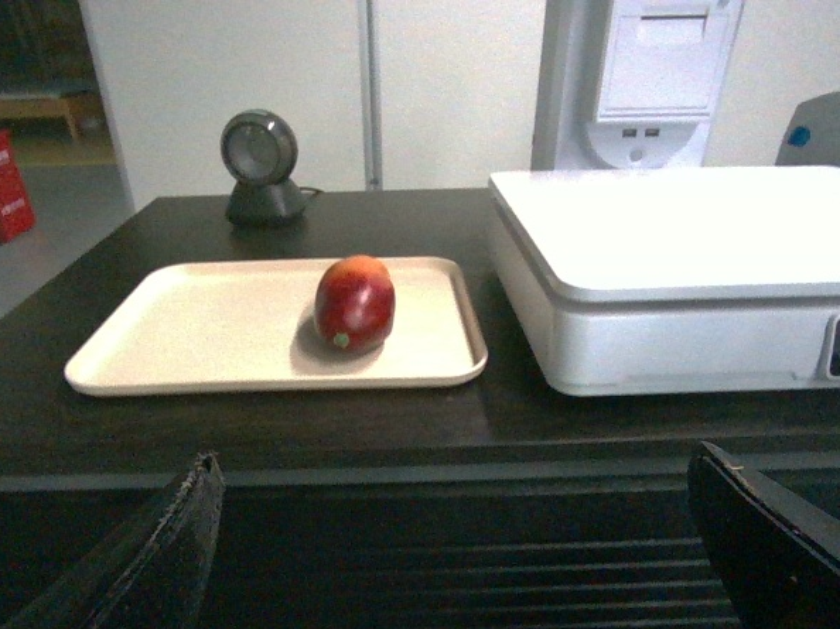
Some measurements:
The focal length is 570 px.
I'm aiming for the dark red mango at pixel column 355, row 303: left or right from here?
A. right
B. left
B. left
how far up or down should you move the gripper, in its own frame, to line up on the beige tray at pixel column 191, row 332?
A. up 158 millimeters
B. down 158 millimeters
B. down 158 millimeters
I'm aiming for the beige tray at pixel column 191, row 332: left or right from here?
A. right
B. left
B. left
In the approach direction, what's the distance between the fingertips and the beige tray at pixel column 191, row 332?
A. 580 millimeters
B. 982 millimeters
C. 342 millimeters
C. 342 millimeters
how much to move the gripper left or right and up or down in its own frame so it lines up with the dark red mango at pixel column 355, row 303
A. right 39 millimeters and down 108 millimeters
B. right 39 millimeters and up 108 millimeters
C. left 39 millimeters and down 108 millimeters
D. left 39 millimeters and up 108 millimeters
C. left 39 millimeters and down 108 millimeters
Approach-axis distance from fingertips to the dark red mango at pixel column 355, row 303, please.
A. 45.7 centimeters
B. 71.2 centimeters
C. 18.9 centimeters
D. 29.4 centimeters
D. 29.4 centimeters
